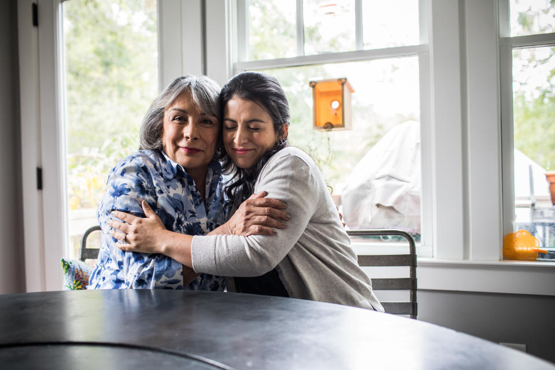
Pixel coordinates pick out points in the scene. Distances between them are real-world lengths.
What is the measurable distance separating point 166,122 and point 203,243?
52 centimetres

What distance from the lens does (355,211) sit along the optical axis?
7.05 feet

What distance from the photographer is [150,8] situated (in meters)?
2.50

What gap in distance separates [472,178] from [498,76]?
1.60 ft

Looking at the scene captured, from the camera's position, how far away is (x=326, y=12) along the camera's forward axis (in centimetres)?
217

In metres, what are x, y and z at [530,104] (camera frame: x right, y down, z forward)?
(1.19, -0.38, 1.89)

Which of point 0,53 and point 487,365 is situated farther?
point 0,53

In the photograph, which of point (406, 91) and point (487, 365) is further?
point (406, 91)

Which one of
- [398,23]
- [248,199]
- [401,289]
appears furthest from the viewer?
[398,23]

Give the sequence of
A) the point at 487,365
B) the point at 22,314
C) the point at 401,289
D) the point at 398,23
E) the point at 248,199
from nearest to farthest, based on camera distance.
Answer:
1. the point at 487,365
2. the point at 22,314
3. the point at 248,199
4. the point at 401,289
5. the point at 398,23

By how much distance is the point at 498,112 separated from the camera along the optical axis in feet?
6.07

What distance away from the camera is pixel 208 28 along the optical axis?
2.29 m

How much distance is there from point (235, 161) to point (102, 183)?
1.62 metres

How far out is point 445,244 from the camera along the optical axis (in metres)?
1.91

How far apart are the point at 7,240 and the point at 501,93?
10.2 feet

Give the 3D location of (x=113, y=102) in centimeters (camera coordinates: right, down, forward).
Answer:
(-110, -55, 268)

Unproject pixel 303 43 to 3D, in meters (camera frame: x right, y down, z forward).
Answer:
(0.14, -0.78, 2.21)

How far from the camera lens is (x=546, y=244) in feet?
6.16

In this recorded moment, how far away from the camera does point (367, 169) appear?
2119 mm

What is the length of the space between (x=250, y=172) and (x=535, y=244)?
1388 mm

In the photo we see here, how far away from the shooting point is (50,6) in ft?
8.88

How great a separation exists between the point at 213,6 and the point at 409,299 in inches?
74.1

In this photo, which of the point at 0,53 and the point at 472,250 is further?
the point at 0,53
